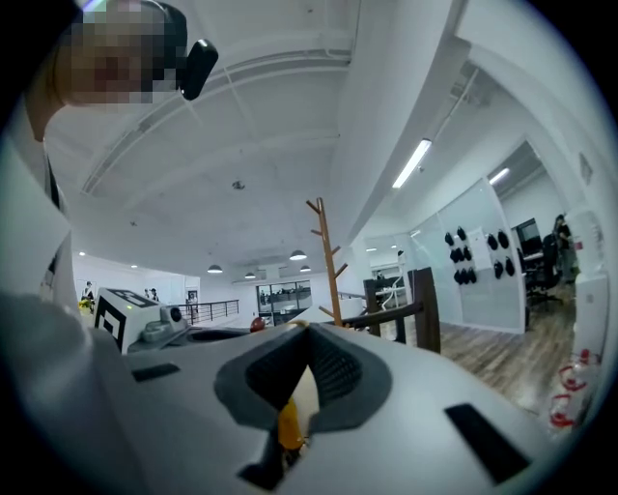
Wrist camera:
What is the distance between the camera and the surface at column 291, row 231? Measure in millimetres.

5287 millimetres

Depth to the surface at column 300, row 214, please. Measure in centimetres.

434.3 centimetres

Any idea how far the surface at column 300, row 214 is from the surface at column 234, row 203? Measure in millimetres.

1916 millimetres

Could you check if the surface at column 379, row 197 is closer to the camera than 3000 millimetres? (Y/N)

Y

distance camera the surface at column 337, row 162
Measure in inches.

98.4 inches

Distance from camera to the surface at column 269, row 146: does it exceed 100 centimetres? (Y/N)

Y

